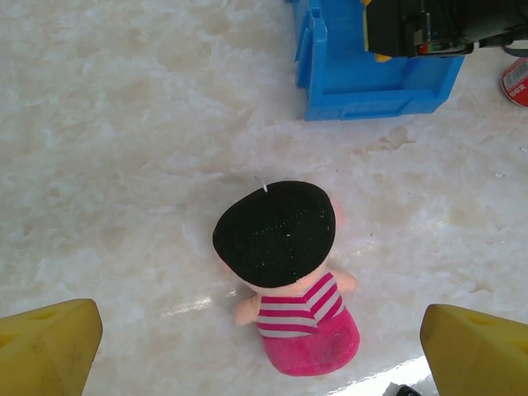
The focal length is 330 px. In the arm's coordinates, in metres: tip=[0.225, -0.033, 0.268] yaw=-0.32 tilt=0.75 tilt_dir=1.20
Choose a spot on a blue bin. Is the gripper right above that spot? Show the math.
Blue bin: at (347, 86)
Where the gripper would land: (250, 305)
Offset right in the image ≈ 0.121 m
Offset up in the image ≈ 0.264 m
Image right, in the arm's axes = (cos(yaw), sin(yaw)) = (cos(-0.32), sin(-0.32)) = (0.949, -0.315)
Image up, in the arm's axes = (-sin(yaw), cos(yaw)) = (0.315, 0.949)
Move = offset right × image right + offset up × image up = 0.121 × (0.949, -0.315) + 0.264 × (0.315, 0.949) = (0.198, 0.212) m
New position = tip + move = (0.225, -0.033) + (0.198, 0.212) = (0.423, 0.179) m
Distance to move = √(0.198² + 0.212²) = 0.290 m
Lined up (within 0.02 m)? 0.290 ≥ 0.02, so no
